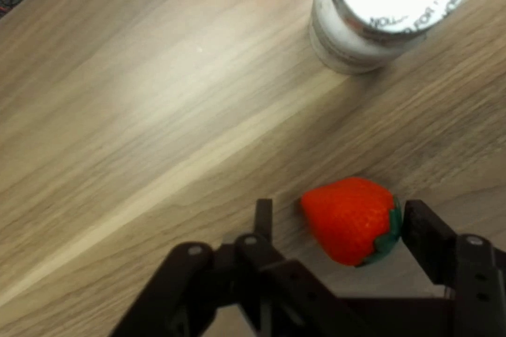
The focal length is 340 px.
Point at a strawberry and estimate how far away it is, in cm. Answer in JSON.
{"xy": [343, 215], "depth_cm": 15.3}
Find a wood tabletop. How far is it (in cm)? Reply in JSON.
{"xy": [130, 154], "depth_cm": 19.5}
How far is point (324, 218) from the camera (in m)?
0.159
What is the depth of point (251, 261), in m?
0.109
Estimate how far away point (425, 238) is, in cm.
14.0
